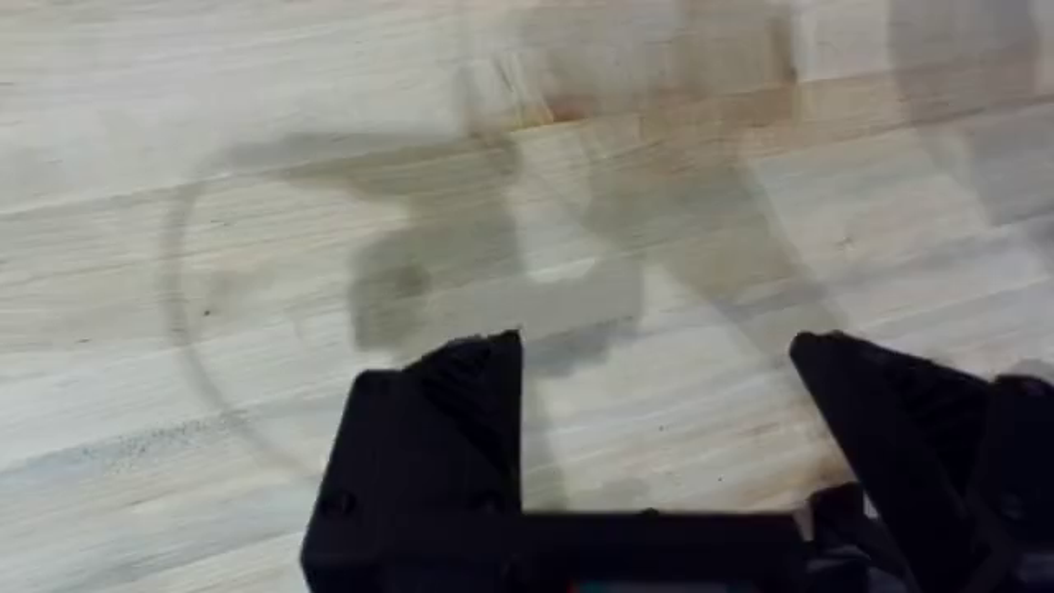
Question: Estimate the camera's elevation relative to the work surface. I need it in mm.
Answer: 390 millimeters.

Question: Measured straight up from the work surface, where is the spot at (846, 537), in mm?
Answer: 29 millimeters.

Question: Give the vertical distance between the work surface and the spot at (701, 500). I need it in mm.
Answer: 0 millimeters.

